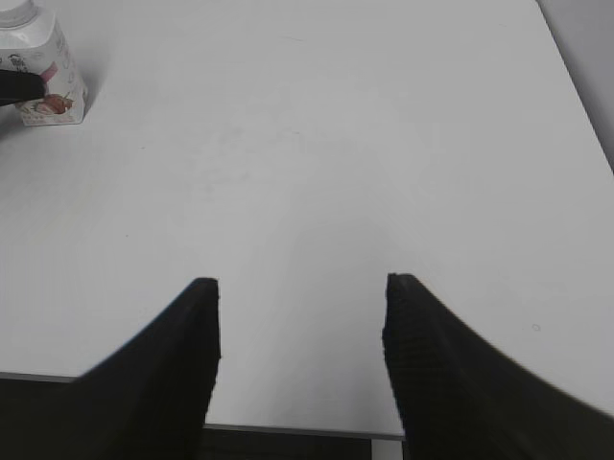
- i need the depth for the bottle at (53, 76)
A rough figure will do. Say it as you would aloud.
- forty centimetres
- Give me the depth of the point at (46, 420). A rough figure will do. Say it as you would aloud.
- six centimetres
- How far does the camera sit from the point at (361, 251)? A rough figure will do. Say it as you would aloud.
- thirty-nine centimetres
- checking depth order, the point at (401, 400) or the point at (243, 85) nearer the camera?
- the point at (401, 400)
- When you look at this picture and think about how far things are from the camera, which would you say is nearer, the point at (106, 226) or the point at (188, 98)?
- the point at (106, 226)
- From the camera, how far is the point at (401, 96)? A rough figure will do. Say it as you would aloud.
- fifty-one centimetres
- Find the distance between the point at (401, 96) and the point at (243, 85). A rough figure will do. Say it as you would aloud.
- seventeen centimetres
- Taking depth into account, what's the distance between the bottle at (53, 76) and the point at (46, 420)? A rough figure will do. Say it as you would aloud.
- forty-one centimetres
